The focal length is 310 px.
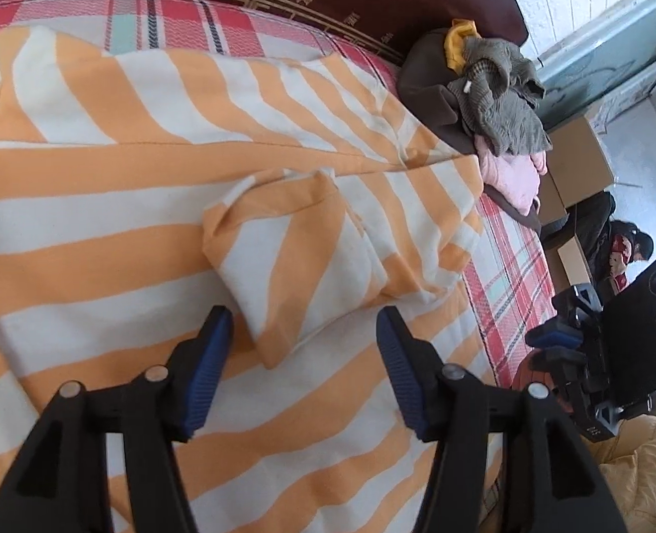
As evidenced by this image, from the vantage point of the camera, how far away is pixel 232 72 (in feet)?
0.474

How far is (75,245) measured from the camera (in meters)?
0.088

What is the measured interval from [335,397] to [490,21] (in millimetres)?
551

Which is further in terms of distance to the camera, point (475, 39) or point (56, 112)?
point (475, 39)

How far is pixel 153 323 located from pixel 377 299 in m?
0.124

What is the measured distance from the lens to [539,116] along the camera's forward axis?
3.086ft

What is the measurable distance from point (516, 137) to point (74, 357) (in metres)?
0.534

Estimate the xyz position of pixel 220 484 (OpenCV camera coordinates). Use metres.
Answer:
(-0.041, 0.091, 0.099)

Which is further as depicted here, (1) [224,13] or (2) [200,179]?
(1) [224,13]

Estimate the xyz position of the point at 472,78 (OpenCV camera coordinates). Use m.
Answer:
(0.184, -0.223, 0.300)

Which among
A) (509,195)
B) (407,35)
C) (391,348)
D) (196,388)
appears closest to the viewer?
(196,388)

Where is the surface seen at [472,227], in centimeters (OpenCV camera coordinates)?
(13.7, -3.4, 26.9)

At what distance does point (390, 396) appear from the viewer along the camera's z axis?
17.3 centimetres

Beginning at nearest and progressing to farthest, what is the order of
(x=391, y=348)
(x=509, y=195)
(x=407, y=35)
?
1. (x=391, y=348)
2. (x=407, y=35)
3. (x=509, y=195)

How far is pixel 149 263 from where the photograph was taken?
10.6cm

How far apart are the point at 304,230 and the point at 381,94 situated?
208 millimetres

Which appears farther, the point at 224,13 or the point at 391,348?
the point at 224,13

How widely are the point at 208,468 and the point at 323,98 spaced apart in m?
0.242

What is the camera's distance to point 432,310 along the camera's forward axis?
22.3cm

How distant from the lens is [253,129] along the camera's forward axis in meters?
0.159

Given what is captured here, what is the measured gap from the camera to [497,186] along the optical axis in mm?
378

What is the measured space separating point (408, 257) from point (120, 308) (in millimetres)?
172

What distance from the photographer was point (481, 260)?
33.5 cm
